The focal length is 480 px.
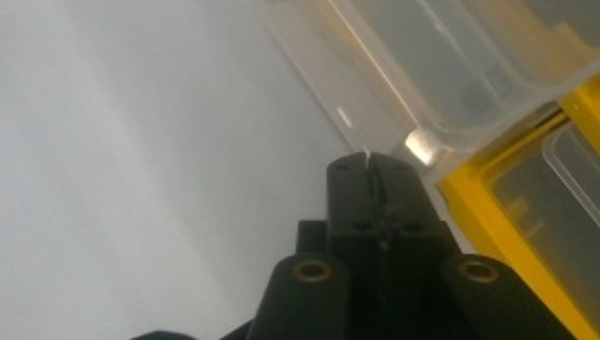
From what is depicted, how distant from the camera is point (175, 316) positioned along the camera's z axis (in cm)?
24.1

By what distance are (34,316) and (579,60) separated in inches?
10.33

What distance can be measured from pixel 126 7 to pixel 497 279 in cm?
28.4

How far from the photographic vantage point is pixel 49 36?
0.281 m

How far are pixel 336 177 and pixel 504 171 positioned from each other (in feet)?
0.511

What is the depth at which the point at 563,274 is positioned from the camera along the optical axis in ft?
0.786

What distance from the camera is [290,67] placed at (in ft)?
0.969

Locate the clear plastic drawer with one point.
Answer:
[426,27]

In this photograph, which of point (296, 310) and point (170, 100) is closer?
point (296, 310)

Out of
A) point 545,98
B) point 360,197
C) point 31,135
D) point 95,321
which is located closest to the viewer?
point 360,197

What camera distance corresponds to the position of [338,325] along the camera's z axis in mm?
64

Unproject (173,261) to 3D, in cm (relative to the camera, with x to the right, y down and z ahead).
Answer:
(-6.5, 4.7, 24.9)

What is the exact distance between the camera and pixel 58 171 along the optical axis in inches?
10.10

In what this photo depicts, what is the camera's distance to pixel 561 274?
0.241m

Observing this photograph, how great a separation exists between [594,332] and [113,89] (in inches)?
11.42

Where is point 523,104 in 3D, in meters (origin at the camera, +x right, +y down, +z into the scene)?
(0.089, -0.026, 0.187)

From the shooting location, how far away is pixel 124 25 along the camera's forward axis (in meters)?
0.290

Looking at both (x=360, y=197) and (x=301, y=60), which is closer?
(x=360, y=197)
